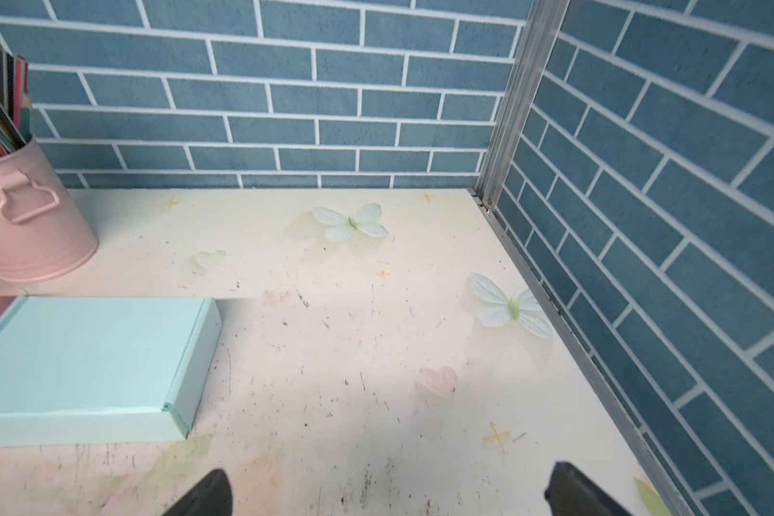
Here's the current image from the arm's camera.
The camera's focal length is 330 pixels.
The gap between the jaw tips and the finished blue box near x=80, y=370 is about 271 millimetres.
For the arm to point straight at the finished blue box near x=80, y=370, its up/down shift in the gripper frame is 68 millimetres down.
